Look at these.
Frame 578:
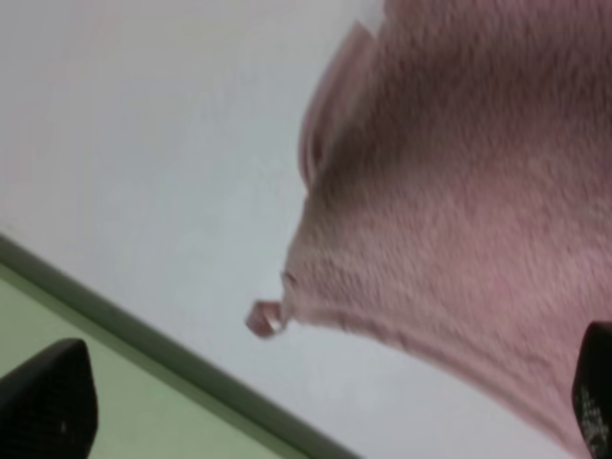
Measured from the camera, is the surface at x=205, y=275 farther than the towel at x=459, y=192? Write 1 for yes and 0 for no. 1
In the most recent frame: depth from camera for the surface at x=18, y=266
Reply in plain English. 10 inches, roughly.
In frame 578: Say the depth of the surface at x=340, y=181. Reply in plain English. It's roughly 8 inches from the lens.
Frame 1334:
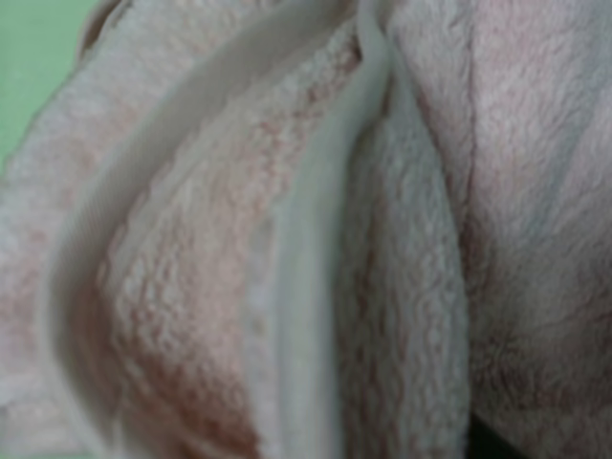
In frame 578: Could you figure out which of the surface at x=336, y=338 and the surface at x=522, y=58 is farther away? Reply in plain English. The surface at x=336, y=338 is the farther one.
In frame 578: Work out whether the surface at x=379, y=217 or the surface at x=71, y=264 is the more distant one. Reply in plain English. I think the surface at x=71, y=264.
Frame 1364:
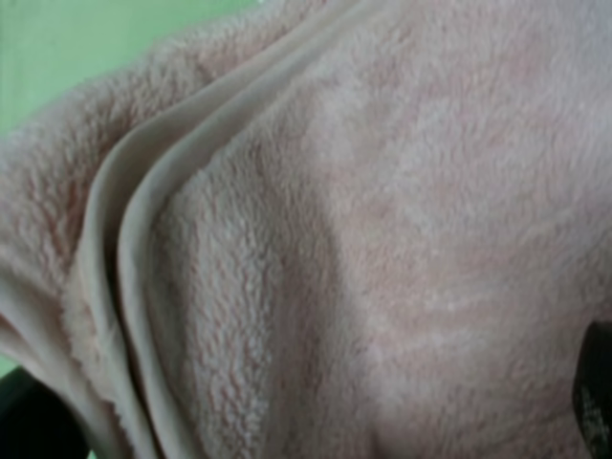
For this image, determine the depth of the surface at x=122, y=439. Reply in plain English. Estimated at 4 inches.
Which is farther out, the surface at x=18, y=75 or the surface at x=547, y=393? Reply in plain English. The surface at x=18, y=75 is further.
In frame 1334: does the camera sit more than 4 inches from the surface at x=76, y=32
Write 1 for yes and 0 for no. 1
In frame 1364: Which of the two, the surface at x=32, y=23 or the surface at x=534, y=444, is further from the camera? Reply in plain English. The surface at x=32, y=23 is further.
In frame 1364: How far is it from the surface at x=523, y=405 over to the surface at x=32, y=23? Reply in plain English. It's about 8 inches.
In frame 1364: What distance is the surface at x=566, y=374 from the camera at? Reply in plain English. 4 inches or so.
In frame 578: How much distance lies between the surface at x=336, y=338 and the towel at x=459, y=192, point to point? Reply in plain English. Just about 3 inches.
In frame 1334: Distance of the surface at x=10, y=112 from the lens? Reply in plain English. It's roughly 8 inches from the lens.
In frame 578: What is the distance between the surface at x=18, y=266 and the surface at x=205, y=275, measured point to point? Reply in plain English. That's roughly 4 inches.
